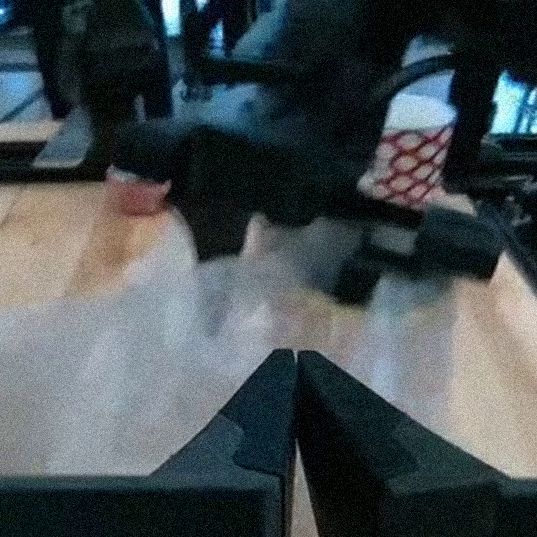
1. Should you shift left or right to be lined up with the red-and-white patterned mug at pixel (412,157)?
Right
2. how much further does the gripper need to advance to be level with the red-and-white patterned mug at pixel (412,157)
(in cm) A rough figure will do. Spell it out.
Thirty-one centimetres
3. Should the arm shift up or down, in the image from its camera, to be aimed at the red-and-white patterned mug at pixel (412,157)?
Up
